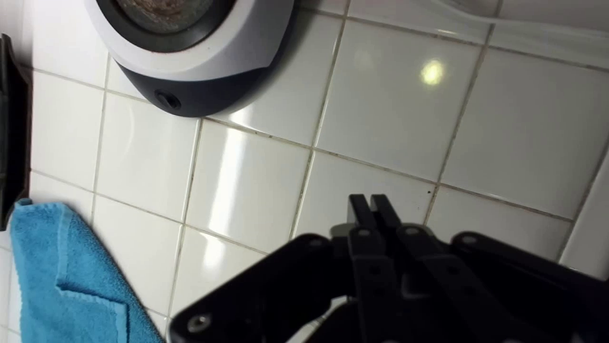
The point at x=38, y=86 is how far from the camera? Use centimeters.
37.8cm
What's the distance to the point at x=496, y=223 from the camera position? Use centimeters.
28.4cm
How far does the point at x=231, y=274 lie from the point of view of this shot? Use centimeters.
35.3cm
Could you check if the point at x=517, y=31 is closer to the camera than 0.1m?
No
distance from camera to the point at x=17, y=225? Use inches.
15.5in
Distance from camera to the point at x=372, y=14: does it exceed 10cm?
Yes
